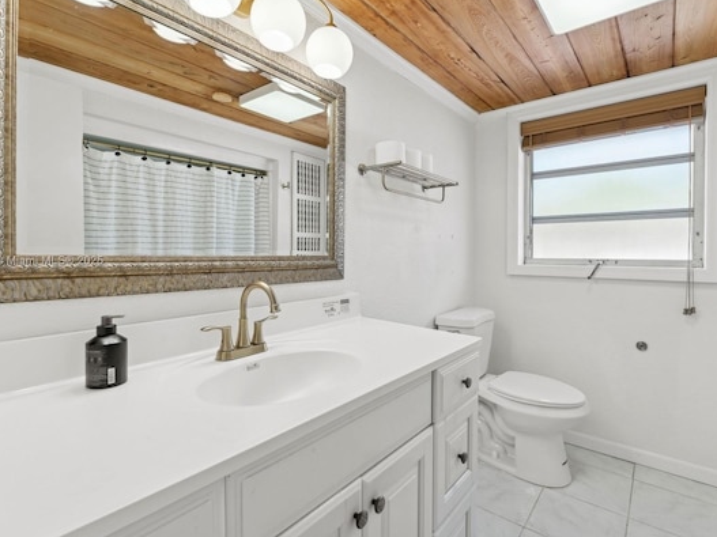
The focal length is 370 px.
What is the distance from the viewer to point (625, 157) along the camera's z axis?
6.92 feet

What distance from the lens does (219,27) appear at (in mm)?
1112

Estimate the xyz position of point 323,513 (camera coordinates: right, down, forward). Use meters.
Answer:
(-0.07, 0.47, 0.72)

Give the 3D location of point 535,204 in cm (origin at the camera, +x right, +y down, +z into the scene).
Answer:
(117, -43, 243)

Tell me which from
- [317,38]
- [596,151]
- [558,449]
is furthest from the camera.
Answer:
[596,151]

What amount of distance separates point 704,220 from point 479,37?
4.90 feet

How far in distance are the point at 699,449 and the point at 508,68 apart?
2183 mm

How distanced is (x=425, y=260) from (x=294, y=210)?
0.94 meters

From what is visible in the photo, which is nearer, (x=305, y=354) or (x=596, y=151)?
(x=305, y=354)

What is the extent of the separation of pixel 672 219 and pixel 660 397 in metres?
0.96

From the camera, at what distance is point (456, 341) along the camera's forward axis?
120 cm

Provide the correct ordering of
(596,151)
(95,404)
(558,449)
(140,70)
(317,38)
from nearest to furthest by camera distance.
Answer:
(95,404), (140,70), (317,38), (558,449), (596,151)

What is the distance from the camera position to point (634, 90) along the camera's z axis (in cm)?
199

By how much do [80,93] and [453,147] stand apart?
193cm

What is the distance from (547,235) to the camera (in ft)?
7.82

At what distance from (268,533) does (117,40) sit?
3.82 ft

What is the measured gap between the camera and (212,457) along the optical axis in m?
0.54

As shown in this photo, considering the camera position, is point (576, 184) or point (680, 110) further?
point (576, 184)

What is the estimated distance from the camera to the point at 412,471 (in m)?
0.97

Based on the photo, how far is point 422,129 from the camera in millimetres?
2013

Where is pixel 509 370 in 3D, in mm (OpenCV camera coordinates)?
(996, 670, 2440)

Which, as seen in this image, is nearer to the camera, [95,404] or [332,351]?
[95,404]

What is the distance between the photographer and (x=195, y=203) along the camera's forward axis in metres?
1.09
